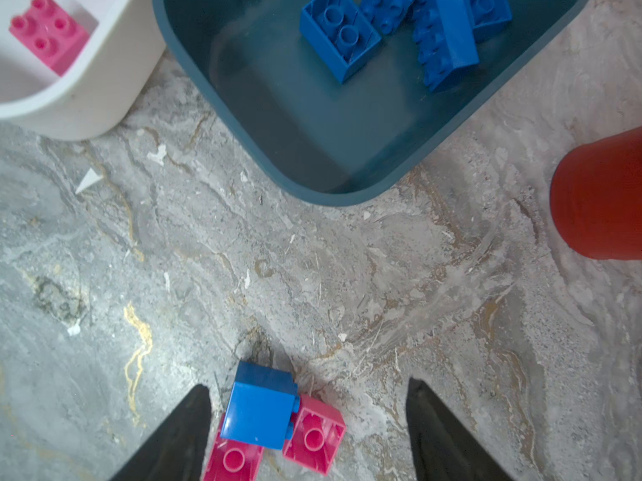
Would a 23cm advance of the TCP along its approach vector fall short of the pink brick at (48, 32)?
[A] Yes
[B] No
[B]
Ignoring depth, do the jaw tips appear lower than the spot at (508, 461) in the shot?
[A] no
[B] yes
[A]
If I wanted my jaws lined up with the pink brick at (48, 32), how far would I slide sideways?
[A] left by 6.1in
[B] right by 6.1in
[A]
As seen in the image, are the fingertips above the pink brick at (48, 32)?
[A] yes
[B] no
[B]
